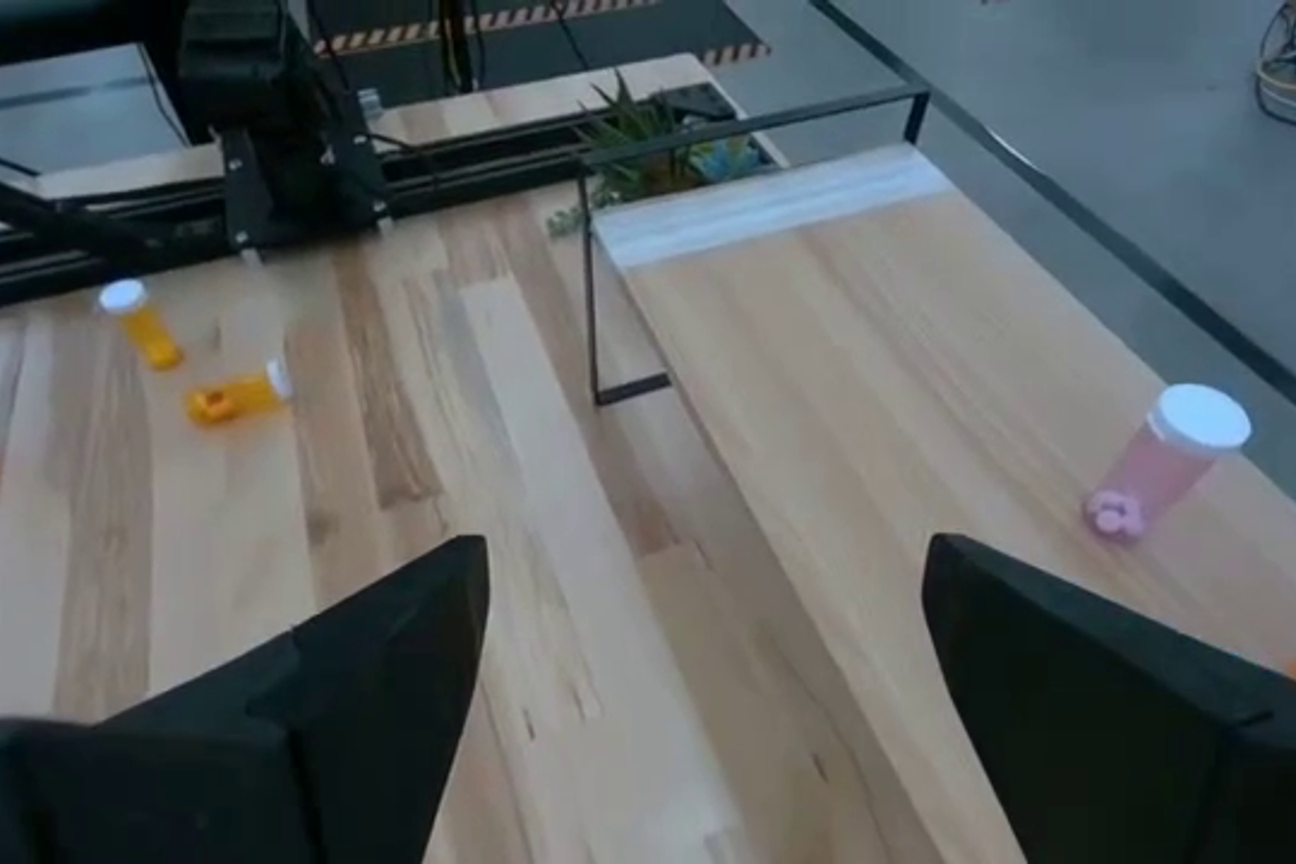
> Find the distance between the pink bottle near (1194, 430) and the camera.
239 mm
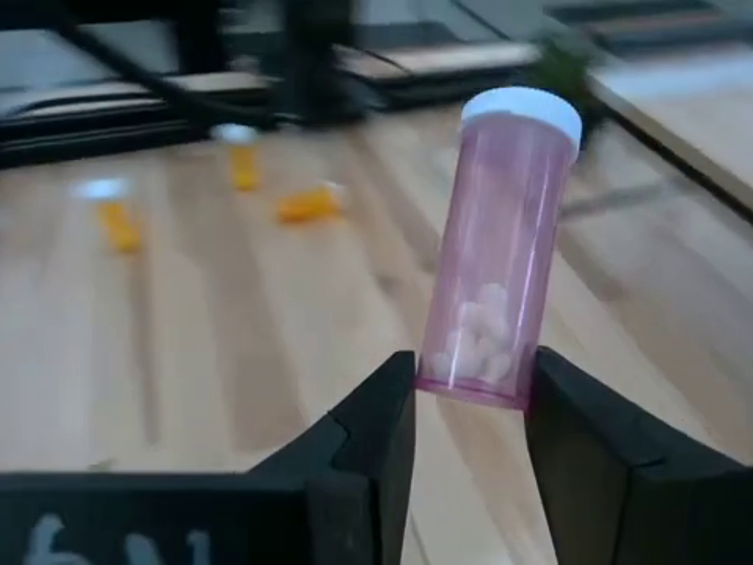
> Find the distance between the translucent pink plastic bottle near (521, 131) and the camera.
106 mm
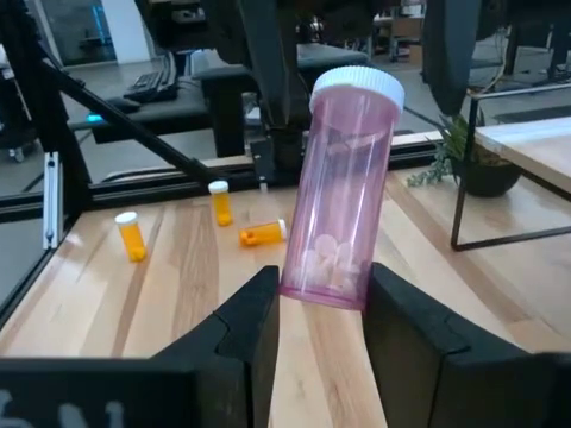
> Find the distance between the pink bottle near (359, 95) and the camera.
105 mm
